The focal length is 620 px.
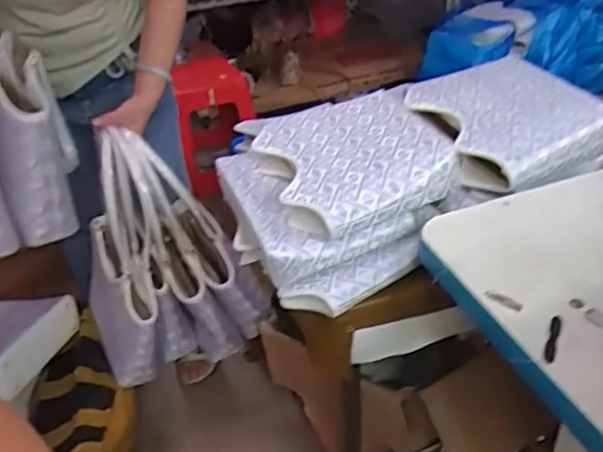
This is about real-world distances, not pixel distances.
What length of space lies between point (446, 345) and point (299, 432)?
0.465 meters

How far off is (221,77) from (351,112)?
1100 millimetres

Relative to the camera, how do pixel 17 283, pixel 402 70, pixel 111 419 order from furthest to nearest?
pixel 402 70 > pixel 17 283 > pixel 111 419

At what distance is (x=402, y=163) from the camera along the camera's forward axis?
36.16 inches

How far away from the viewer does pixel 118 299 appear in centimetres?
120.5

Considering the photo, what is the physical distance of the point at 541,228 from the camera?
847 mm

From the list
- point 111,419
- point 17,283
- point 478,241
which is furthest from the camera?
point 17,283

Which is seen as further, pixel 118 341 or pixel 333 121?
pixel 118 341

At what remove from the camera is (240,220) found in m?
1.028

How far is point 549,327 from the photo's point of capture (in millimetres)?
693

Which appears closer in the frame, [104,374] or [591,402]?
[591,402]

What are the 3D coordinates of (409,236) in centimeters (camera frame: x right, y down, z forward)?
(16.5, 1.6, 93.3)

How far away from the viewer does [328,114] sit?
43.04 inches

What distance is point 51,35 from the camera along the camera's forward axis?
1114mm

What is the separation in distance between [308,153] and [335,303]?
0.864 ft

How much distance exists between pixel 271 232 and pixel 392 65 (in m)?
2.108

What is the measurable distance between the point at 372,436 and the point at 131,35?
98.1 centimetres

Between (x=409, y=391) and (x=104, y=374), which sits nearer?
(x=409, y=391)

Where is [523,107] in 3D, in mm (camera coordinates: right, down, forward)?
(377, -202, 1033)

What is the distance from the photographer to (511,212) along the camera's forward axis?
0.882 m

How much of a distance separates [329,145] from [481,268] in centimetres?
34.5

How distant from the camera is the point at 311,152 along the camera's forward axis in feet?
3.290

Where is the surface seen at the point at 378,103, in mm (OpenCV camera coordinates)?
(137, -216, 1083)
